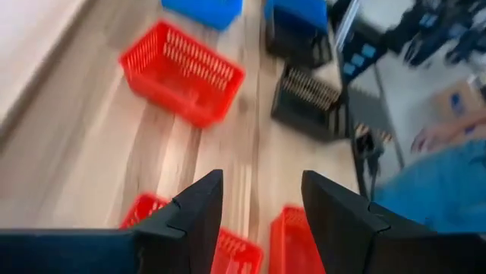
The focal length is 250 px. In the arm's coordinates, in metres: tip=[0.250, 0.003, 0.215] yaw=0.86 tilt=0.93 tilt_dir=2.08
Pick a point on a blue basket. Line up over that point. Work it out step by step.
Blue basket: pixel (215, 12)
Where the gripper would land: (174, 240)
Offset right in the image ≈ 0.014 m
Offset up in the image ≈ 0.392 m
Image right, in the arm's axes = (cos(yaw), sin(yaw)) = (cos(0.86), sin(0.86)) = (0.652, 0.758)
Image up, in the arm's axes = (-sin(yaw), cos(yaw)) = (-0.758, 0.652)
Move = offset right × image right + offset up × image up = 0.014 × (0.652, 0.758) + 0.392 × (-0.758, 0.652) = (-0.288, 0.266) m
Goal = tip + move = (0.250, 0.003) + (-0.288, 0.266) = (-0.038, 0.269) m
Length of the move = √((-0.288)² + 0.266²) = 0.392 m
Lined up already (within 0.02 m)? 0.392 ≥ 0.02, so no
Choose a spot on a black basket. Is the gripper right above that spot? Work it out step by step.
Black basket: pixel (309, 109)
Where the gripper would land: (174, 240)
Offset right in the image ≈ 0.239 m
Offset up in the image ≈ 0.264 m
Image right, in the arm's axes = (cos(yaw), sin(yaw)) = (cos(0.86), sin(0.86)) = (0.652, 0.758)
Image up, in the arm's axes = (-sin(yaw), cos(yaw)) = (-0.758, 0.652)
Move = offset right × image right + offset up × image up = 0.239 × (0.652, 0.758) + 0.264 × (-0.758, 0.652) = (-0.044, 0.353) m
Goal = tip + move = (0.250, 0.003) + (-0.044, 0.353) = (0.206, 0.356) m
Length of the move = √((-0.044)² + 0.353²) = 0.356 m
Lined up (within 0.02 m)? 0.356 ≥ 0.02, so no
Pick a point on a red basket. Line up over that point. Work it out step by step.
Red basket: pixel (178, 73)
Where the gripper would land: (174, 240)
Offset right in the image ≈ -0.030 m
Offset up in the image ≈ 0.253 m
Image right, in the arm's axes = (cos(yaw), sin(yaw)) = (cos(0.86), sin(0.86)) = (0.652, 0.758)
Image up, in the arm's axes = (-sin(yaw), cos(yaw)) = (-0.758, 0.652)
Move = offset right × image right + offset up × image up = -0.030 × (0.652, 0.758) + 0.253 × (-0.758, 0.652) = (-0.211, 0.142) m
Goal = tip + move = (0.250, 0.003) + (-0.211, 0.142) = (0.039, 0.145) m
Length of the move = √((-0.211)² + 0.142²) = 0.254 m
Lined up already (within 0.02 m)? 0.254 ≥ 0.02, so no
